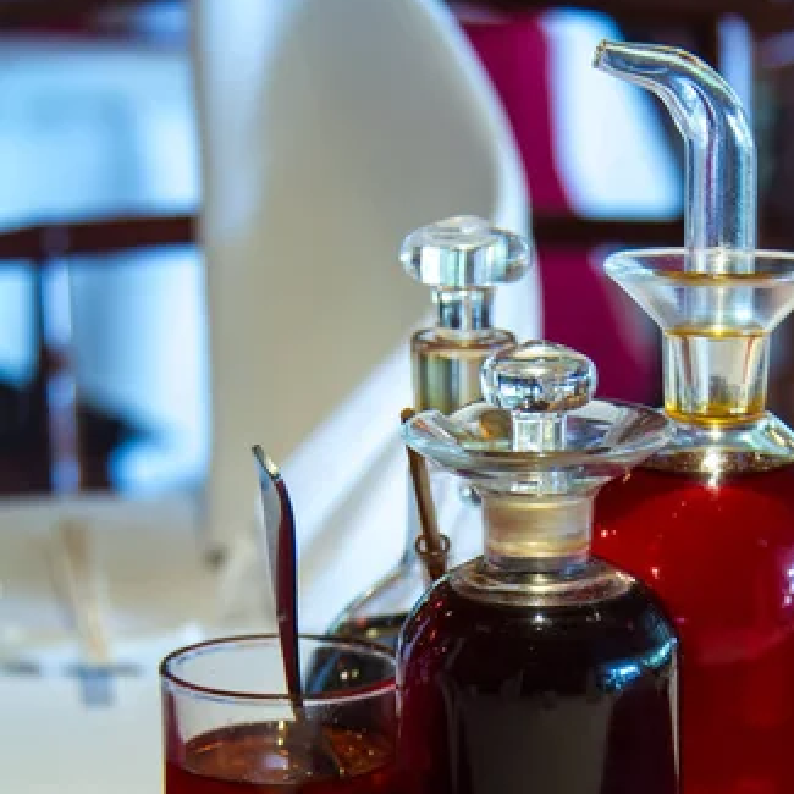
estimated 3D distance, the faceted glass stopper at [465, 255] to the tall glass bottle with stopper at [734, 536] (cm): 9.1
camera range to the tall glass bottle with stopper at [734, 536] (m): 0.655
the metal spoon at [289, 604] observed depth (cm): 66.5
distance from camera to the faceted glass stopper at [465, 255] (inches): 26.7
